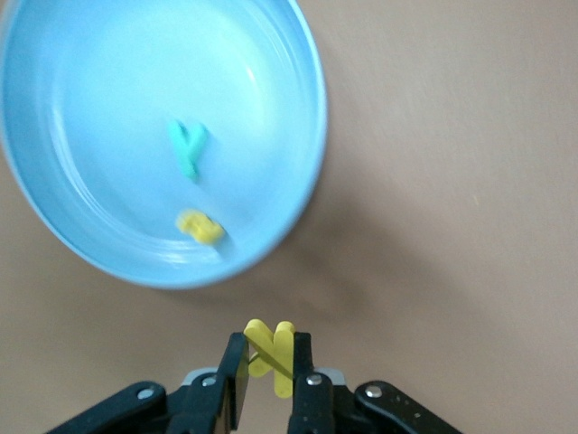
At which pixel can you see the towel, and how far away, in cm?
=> Towel not found.
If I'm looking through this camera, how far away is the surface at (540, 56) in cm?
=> 17.5
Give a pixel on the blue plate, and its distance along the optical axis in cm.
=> (99, 80), 21.5 cm
